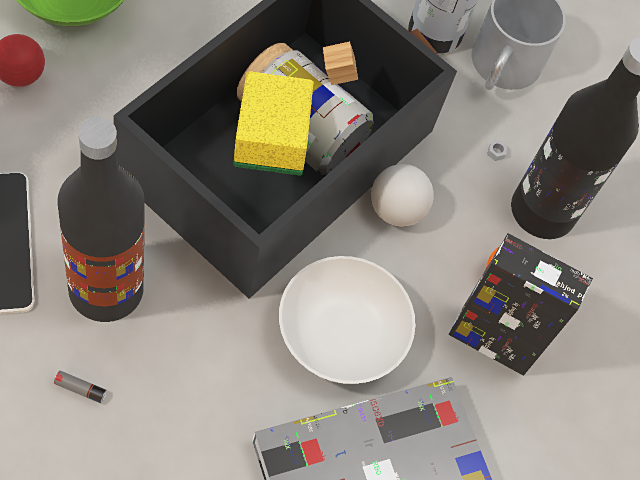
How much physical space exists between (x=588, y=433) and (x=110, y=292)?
0.503 metres

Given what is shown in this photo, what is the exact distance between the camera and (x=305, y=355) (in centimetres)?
120.3

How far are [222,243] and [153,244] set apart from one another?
98 millimetres

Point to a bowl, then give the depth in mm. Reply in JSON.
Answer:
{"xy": [347, 319], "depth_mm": 1238}

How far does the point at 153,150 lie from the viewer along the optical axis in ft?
3.817

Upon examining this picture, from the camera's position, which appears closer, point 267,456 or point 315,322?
point 267,456

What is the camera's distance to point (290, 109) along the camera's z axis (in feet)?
3.895

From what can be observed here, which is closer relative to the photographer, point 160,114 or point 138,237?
point 138,237

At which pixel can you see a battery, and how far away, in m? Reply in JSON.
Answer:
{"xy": [80, 386], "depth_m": 1.157}

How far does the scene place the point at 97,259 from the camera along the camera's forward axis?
1076 mm

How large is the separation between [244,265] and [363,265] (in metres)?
0.128

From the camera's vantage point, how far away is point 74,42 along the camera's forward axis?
1350 millimetres

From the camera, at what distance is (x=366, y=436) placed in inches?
45.55

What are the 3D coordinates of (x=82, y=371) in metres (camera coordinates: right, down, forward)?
(-0.234, 0.130, 1.179)

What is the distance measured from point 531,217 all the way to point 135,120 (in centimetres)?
43.5

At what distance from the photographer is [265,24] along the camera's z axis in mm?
1287

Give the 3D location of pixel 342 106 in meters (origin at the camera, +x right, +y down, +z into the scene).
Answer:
(0.024, -0.140, 1.254)

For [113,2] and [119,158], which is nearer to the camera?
[119,158]

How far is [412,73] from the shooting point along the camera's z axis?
1.298 metres
